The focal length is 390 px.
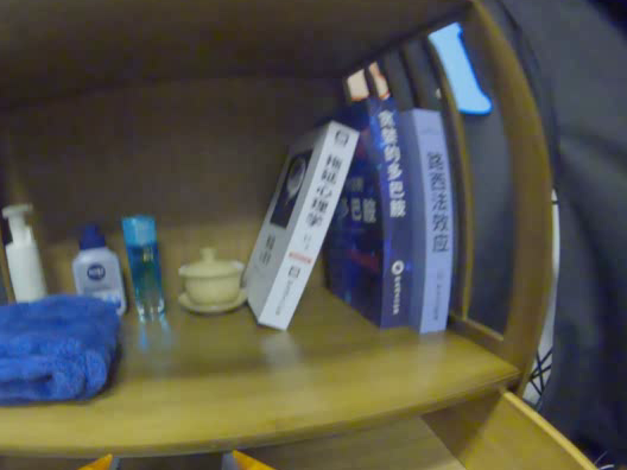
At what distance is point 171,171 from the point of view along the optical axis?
0.516 m

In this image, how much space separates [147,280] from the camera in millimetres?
434

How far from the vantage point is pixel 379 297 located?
0.403 meters

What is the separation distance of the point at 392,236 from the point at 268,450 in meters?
0.266

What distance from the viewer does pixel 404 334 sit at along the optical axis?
380mm

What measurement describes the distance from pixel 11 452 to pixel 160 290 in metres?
0.305

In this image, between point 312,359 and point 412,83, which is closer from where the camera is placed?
point 312,359

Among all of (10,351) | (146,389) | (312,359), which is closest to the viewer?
(10,351)

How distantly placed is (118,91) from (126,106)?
30 millimetres

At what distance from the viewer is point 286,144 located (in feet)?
1.872

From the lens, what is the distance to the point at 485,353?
32.7cm

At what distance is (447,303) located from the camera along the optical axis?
15.15 inches

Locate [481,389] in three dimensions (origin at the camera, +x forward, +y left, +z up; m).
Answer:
(0.271, -0.146, -0.125)

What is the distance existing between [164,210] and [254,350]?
0.935ft

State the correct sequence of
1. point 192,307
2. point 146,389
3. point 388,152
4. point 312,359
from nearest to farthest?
1. point 146,389
2. point 312,359
3. point 388,152
4. point 192,307

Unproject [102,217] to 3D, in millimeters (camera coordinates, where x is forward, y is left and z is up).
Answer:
(486, 287, 37)

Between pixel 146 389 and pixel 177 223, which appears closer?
pixel 146 389

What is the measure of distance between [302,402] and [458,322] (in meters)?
0.207

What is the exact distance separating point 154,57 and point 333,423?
46.7 cm

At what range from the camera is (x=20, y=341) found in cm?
21.2

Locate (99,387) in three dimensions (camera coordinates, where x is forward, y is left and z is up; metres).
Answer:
(0.231, 0.152, -0.127)

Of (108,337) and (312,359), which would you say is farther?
(312,359)

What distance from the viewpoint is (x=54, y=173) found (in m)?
0.456
